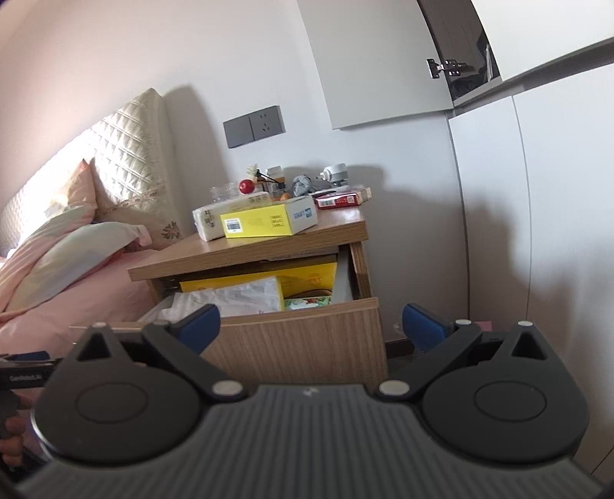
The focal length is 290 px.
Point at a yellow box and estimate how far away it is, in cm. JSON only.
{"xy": [288, 217], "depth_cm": 35.0}
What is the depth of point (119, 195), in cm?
74.4
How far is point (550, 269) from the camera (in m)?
0.35
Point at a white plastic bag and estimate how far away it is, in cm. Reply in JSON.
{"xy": [256, 297], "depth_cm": 42.5}
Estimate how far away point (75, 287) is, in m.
0.44
